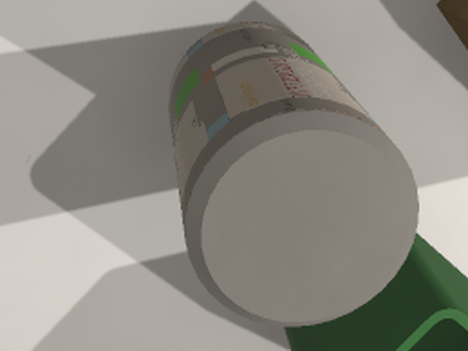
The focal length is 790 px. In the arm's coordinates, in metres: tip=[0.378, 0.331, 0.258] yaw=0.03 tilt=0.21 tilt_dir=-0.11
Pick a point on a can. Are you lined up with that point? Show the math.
Can: pixel (284, 180)
Where the gripper would land: (179, 3)
Error right in the image ~ 0.019 m
Error up in the image ~ -0.026 m
Image right, in the arm's axes = (cos(yaw), sin(yaw)) = (cos(0.03), sin(0.03)) = (1.000, 0.030)
Image up, in the arm's axes = (-sin(yaw), cos(yaw)) = (-0.030, 1.000)
Move = error right * image right + error up * image up = 0.019 * (1.000, 0.030) + (-0.026) * (-0.030, 1.000) = (0.020, -0.025) m
New position = tip + move = (0.378, 0.331) + (0.020, -0.025) = (0.398, 0.306) m
Distance to move = sqrt(0.020**2 + (-0.025)**2) = 0.032 m
Lined up (within 0.02 m)? 0.032 >= 0.02, so no
